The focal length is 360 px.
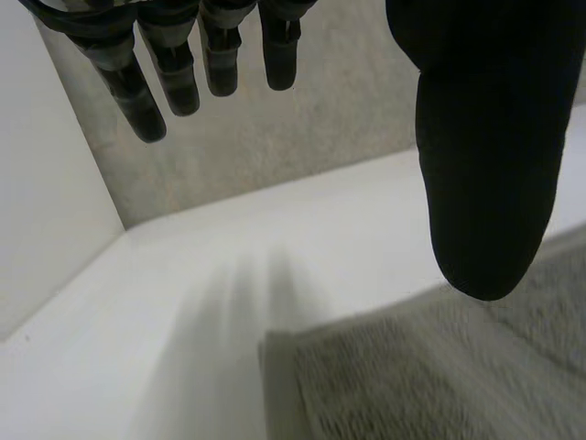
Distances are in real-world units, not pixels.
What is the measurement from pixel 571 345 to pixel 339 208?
26.6cm

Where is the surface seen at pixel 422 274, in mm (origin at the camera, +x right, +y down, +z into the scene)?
(82, 33, 229)

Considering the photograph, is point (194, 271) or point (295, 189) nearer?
point (194, 271)

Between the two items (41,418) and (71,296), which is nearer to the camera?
(41,418)

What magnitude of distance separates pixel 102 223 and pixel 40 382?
1.091 ft

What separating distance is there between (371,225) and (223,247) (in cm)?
15.3

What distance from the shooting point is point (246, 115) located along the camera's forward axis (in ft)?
1.839

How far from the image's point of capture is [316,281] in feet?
0.833

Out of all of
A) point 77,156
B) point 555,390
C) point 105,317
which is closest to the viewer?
point 555,390

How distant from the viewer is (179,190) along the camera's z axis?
589 millimetres

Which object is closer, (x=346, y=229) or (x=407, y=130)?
(x=346, y=229)

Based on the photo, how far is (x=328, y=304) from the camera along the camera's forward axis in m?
0.222

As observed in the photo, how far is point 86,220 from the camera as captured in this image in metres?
0.484

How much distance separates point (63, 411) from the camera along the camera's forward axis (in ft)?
0.639

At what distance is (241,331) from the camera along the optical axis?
0.219 metres

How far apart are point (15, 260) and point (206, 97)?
0.335 meters

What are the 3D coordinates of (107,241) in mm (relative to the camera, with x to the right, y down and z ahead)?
(-271, 27, 521)

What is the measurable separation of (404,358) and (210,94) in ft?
1.623

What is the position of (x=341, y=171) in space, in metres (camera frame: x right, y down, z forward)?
(0.076, -0.081, 0.569)

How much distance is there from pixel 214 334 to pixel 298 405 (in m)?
0.087

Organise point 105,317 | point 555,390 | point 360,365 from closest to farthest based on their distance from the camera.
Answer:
1. point 555,390
2. point 360,365
3. point 105,317

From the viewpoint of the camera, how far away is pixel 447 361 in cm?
15.7

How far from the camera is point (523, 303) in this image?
179 millimetres
